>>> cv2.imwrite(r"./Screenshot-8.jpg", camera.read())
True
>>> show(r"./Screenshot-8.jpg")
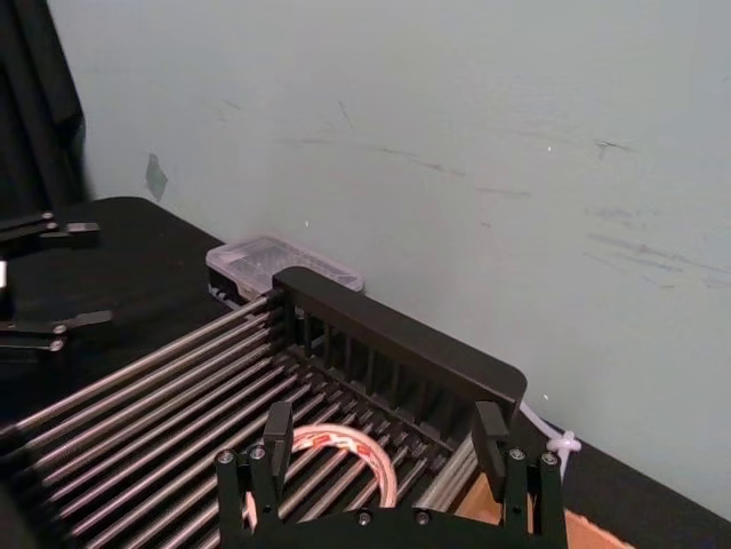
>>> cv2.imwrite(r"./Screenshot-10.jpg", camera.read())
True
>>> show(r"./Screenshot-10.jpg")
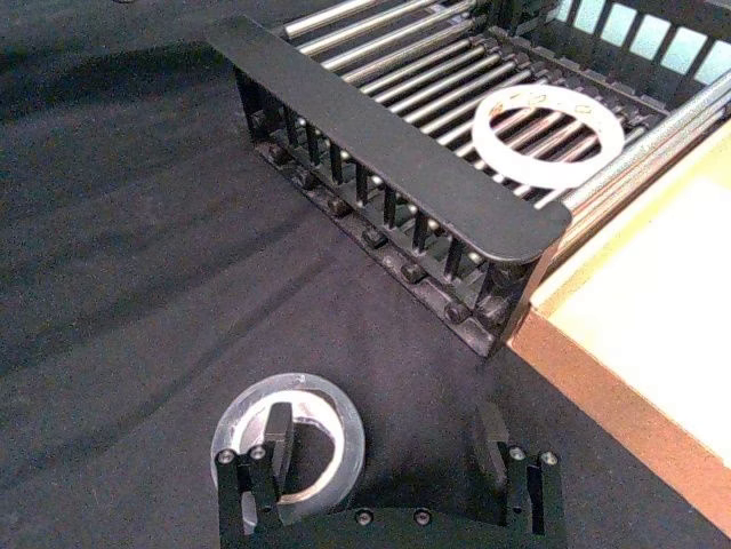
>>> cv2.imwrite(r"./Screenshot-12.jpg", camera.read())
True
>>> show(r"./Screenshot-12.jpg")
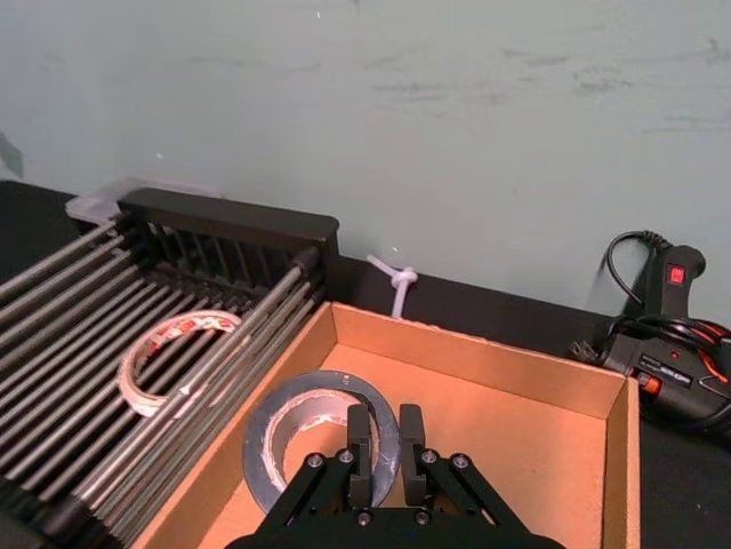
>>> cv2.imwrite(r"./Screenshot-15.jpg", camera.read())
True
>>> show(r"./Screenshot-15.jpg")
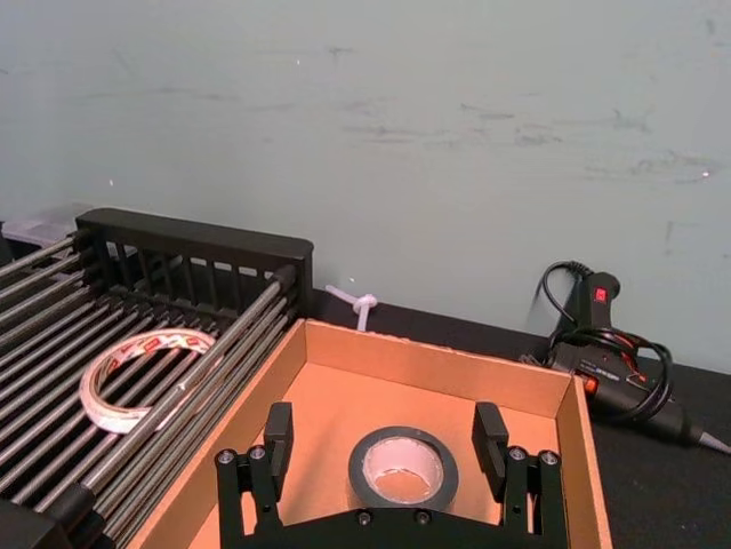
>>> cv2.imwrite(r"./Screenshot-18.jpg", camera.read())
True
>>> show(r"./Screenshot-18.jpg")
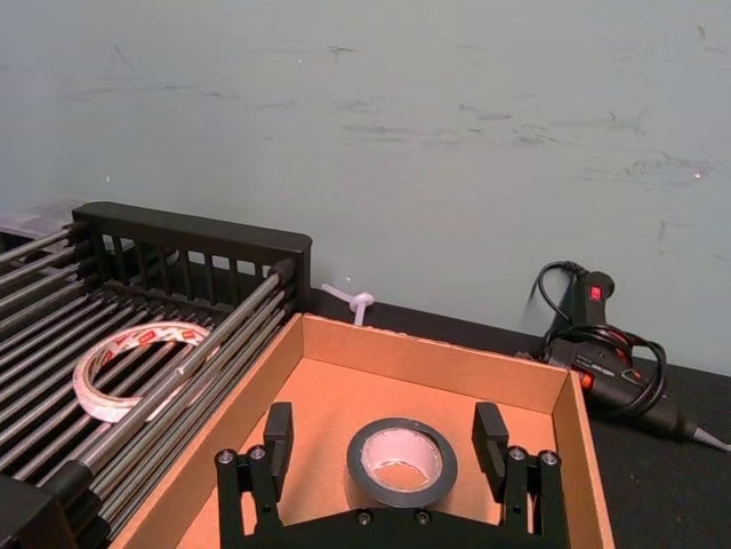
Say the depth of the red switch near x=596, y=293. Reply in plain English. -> The distance between the lens and the red switch near x=596, y=293 is 34.0 centimetres.
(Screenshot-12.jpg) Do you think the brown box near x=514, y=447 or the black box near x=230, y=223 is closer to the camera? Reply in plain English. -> Of the brown box near x=514, y=447 and the black box near x=230, y=223, the shallower in depth is the brown box.
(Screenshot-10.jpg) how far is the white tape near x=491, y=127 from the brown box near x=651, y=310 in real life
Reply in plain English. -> The estimated distance from the white tape near x=491, y=127 to the brown box near x=651, y=310 is 15.5 centimetres.
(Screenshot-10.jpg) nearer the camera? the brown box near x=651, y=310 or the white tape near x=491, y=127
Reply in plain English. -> From the camera's viewpoint, the closer of the brown box near x=651, y=310 and the white tape near x=491, y=127 is the brown box.
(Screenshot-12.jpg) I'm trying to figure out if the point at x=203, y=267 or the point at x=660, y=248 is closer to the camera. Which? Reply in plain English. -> Looking at the point at x=203, y=267 and the point at x=660, y=248, what sits nearer the lens is the point at x=660, y=248.
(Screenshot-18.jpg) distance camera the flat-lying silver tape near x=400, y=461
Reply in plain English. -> From the lens, the flat-lying silver tape near x=400, y=461 is about 26.7 centimetres away.
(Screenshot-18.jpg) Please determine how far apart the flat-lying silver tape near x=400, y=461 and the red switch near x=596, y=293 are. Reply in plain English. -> As the crow flies, the flat-lying silver tape near x=400, y=461 to the red switch near x=596, y=293 is 19.7 centimetres.
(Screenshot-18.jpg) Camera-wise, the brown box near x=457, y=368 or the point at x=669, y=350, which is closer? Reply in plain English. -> Between the brown box near x=457, y=368 and the point at x=669, y=350, the one closer to the camera is the brown box near x=457, y=368.
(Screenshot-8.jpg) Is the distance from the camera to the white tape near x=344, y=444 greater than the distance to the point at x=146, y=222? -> Nope.
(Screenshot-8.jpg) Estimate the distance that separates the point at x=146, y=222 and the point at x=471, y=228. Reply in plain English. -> The point at x=146, y=222 and the point at x=471, y=228 are 51.8 centimetres apart.
